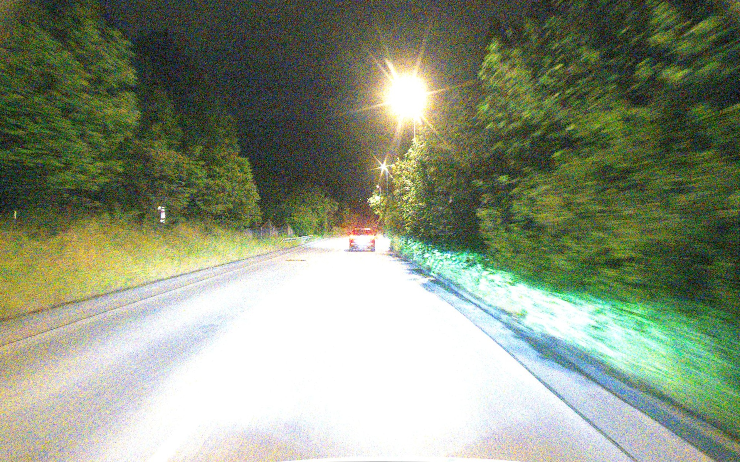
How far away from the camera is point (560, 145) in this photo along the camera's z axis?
33.8ft

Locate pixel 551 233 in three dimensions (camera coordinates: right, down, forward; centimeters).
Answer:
(198, 6, 702)

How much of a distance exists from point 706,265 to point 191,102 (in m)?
24.7

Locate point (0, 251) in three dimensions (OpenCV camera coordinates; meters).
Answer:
(-7.41, 0.45, 12.29)

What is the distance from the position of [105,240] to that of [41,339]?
31.2ft

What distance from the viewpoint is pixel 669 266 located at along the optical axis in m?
5.64

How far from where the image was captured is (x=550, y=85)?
11.5 meters

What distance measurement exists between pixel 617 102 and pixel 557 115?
917 mm

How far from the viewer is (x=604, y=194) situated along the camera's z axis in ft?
24.4

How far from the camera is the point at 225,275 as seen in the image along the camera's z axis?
20679 millimetres

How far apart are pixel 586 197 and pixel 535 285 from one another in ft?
4.42

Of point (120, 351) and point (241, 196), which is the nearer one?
point (120, 351)

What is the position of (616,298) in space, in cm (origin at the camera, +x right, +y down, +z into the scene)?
(242, 69, 626)

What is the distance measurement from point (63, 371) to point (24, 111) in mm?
6247

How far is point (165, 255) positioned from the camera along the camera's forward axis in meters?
20.4

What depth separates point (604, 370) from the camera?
21.1 ft

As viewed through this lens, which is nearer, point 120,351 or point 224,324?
point 120,351

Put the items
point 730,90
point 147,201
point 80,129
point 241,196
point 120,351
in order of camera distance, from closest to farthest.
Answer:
point 730,90, point 120,351, point 80,129, point 147,201, point 241,196

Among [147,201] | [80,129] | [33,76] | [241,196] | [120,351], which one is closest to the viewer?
[120,351]

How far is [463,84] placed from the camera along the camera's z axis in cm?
1788

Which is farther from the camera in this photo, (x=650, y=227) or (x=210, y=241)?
(x=210, y=241)

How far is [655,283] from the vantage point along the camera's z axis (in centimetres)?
605

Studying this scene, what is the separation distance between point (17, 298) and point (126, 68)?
6287mm
